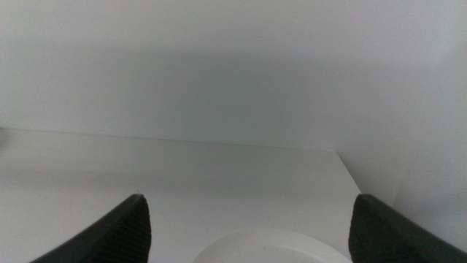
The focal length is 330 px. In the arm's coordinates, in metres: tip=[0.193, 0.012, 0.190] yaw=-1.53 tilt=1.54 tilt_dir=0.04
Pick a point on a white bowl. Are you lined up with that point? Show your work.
White bowl: at (263, 247)
Where the gripper would land if lowered vertically: below the image
Offset right in the image ≈ 0.048 m
Offset up in the image ≈ 0.211 m
Image right, in the arm's axes = (cos(yaw), sin(yaw)) = (cos(-1.53), sin(-1.53)) = (0.041, -0.999)
Image up, in the arm's axes = (-sin(yaw), cos(yaw)) = (0.999, 0.041)
Move = offset right * image right + offset up * image up = 0.048 * (0.041, -0.999) + 0.211 * (0.999, 0.041) = (0.213, -0.039) m
Goal = tip + move = (0.193, 0.012) + (0.213, -0.039) = (0.406, -0.027) m
Length of the move = sqrt(0.213^2 + (-0.039)^2) = 0.217 m
Lined up (within 0.02 m)? 0.217 >= 0.02, so no
